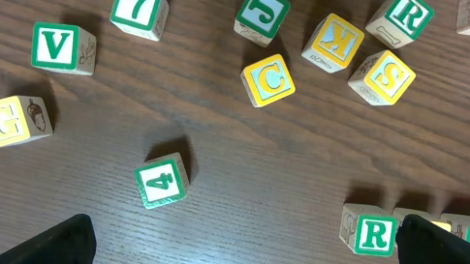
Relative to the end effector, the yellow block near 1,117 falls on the left.
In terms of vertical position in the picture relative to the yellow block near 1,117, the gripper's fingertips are further down.
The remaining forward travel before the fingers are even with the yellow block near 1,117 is 0.120 m.
